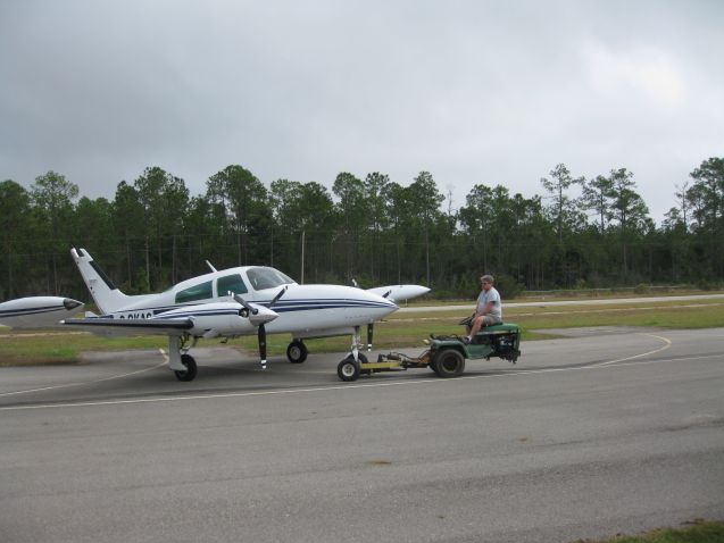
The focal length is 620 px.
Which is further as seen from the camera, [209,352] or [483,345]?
[209,352]

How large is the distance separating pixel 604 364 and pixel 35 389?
41.4ft

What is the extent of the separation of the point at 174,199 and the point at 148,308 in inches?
2389

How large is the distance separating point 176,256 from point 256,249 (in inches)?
360

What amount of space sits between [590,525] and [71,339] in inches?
1007

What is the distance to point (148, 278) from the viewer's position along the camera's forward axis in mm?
60927

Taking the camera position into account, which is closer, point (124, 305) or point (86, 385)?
point (86, 385)

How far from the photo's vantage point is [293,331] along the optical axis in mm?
14978

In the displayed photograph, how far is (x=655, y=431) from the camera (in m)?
7.80

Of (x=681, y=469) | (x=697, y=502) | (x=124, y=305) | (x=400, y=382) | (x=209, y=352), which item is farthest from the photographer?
(x=209, y=352)

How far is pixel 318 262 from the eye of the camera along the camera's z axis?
233 feet

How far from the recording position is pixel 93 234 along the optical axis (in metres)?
69.6

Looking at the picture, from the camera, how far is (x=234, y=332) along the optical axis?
13909 mm

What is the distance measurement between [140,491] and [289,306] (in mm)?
9032

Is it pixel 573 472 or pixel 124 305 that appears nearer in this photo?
pixel 573 472

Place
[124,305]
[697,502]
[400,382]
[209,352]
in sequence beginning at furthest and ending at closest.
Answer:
1. [209,352]
2. [124,305]
3. [400,382]
4. [697,502]

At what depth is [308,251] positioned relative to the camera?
7238cm

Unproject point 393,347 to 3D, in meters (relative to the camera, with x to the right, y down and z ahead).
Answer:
(1.03, 2.45, 20.00)

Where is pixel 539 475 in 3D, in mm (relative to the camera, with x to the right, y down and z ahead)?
(1762, 2028, 6143)

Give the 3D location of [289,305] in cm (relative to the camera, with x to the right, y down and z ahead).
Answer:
(-175, 81, 1487)

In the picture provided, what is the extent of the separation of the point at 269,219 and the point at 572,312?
152 feet

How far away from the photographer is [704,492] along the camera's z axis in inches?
218

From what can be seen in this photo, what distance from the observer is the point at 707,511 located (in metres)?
5.08
